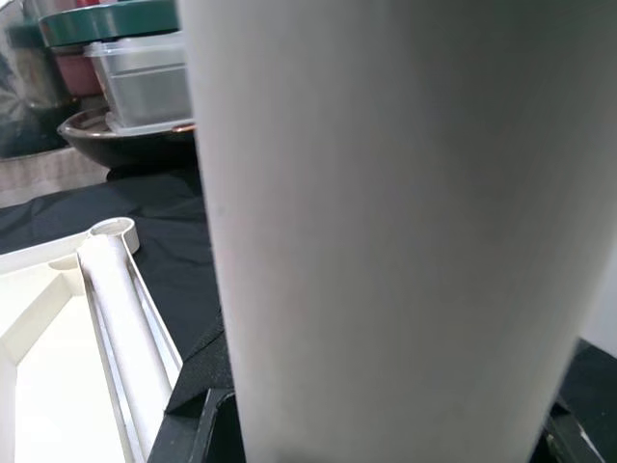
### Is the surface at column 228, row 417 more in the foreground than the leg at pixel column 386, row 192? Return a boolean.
false

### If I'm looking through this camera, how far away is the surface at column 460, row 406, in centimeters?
approx. 5.5 centimeters

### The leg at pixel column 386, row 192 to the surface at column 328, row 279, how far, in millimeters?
approx. 13 millimeters

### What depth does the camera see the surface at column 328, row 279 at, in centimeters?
approx. 4.8 centimeters

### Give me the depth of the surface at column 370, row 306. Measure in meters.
approx. 0.049 meters

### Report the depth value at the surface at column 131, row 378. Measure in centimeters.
approx. 27.9 centimeters

